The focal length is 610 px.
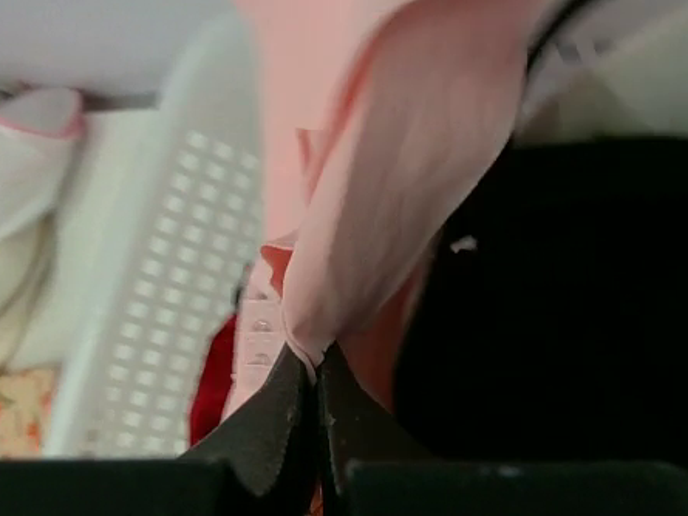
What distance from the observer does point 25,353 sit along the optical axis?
52.1 centimetres

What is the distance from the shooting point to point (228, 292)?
10.92 inches

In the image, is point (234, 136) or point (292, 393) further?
point (234, 136)

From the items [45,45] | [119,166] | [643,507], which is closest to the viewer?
[643,507]

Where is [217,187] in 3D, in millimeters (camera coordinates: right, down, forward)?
(-55, -31, 262)

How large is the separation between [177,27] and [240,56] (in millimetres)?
124

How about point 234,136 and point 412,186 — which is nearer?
point 412,186

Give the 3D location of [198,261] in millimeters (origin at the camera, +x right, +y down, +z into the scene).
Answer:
(-65, 2, 267)

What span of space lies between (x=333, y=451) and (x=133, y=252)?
0.665ft

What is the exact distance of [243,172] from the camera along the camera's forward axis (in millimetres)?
268

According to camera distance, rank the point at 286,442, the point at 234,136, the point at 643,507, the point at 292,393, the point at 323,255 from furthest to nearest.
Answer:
the point at 234,136 > the point at 323,255 > the point at 292,393 > the point at 286,442 > the point at 643,507

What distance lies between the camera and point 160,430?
27.7 centimetres

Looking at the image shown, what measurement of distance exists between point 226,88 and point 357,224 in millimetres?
144

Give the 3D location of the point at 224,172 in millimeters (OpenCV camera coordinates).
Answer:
(-51, -37, 260)

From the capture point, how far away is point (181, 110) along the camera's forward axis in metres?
0.253

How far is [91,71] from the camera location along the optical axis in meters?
0.469

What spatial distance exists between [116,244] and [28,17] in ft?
0.713

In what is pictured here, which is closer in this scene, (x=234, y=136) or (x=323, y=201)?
(x=323, y=201)

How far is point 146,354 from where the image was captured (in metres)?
0.268

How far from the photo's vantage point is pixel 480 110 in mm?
140

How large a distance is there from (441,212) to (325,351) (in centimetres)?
4.2

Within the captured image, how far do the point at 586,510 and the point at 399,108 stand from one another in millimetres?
106

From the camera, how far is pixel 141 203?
0.845 feet
